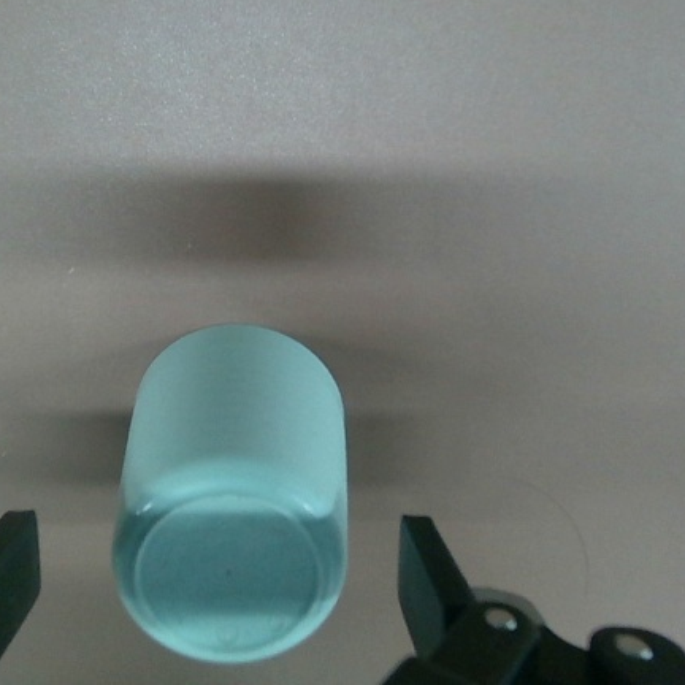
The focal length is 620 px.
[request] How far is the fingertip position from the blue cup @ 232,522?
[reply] Approx. 1 inch
